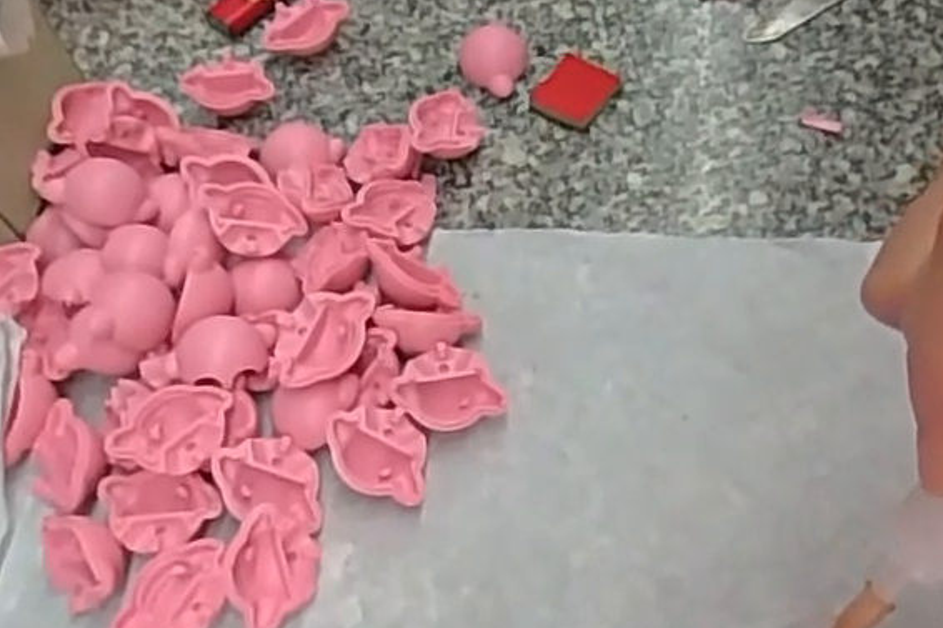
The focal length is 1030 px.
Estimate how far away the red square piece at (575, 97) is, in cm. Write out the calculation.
Edges: (601, 64), (551, 121)
Actual size ≈ 3.1 cm
Apparent size = √((601 − 551)² + (121 − 64)²) = 76 px
Distance = focal length × actual size / apparent size = 1030 × 3.1 / 76 = 42.0 cm
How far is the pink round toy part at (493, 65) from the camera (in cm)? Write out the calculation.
Edges: (497, 22), (497, 99)
Actual size ≈ 3.2 cm
Apparent size = 99 − 22 = 77 px
Distance = focal length × actual size / apparent size = 1030 × 3.2 / 77 = 42.8 cm
